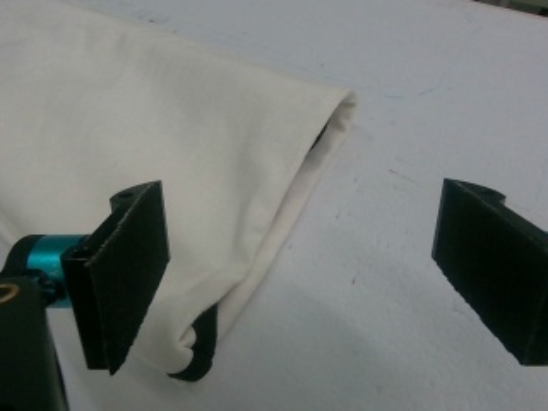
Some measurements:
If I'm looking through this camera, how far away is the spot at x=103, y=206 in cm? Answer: Roughly 16.2 cm
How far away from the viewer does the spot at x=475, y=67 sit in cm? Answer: Roughly 26.7 cm
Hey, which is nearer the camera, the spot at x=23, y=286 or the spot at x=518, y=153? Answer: The spot at x=23, y=286
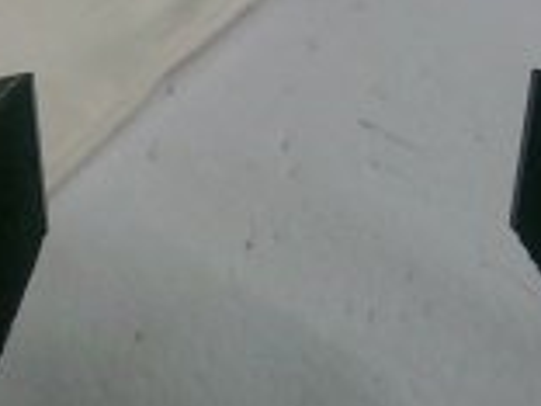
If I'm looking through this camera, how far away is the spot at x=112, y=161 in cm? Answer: Roughly 15.0 cm
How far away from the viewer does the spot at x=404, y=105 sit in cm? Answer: Roughly 17.7 cm
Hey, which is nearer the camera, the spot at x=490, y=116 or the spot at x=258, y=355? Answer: The spot at x=258, y=355
